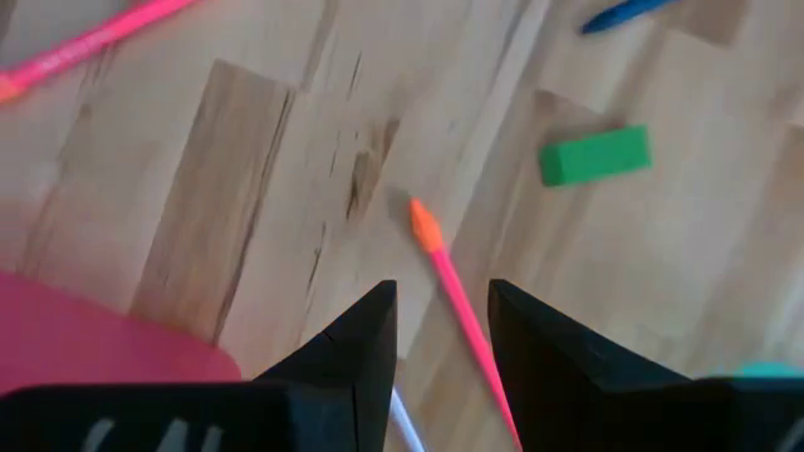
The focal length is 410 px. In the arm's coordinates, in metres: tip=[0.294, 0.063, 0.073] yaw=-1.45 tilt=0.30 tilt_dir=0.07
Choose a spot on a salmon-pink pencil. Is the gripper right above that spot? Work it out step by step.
Salmon-pink pencil: pixel (457, 295)
Going straight down, the gripper lands at: (430, 255)
Offset right in the image ≈ 0.014 m
Offset up in the image ≈ -0.020 m
Image right, in the arm's axes = (cos(yaw), sin(yaw)) = (cos(-1.45), sin(-1.45)) = (0.121, -0.993)
Image up, in the arm's axes = (-sin(yaw), cos(yaw)) = (0.993, 0.121)
Move = offset right · image right + offset up · image up = 0.014 · (0.121, -0.993) + (-0.020) · (0.993, 0.121) = (-0.018, -0.016) m
New position = tip + move = (0.294, 0.063) + (-0.018, -0.016) = (0.276, 0.047) m
Distance to move = √((-0.018)² + (-0.016)²) = 0.024 m
Lined up (within 0.02 m)? 0.024 ≥ 0.02, so no
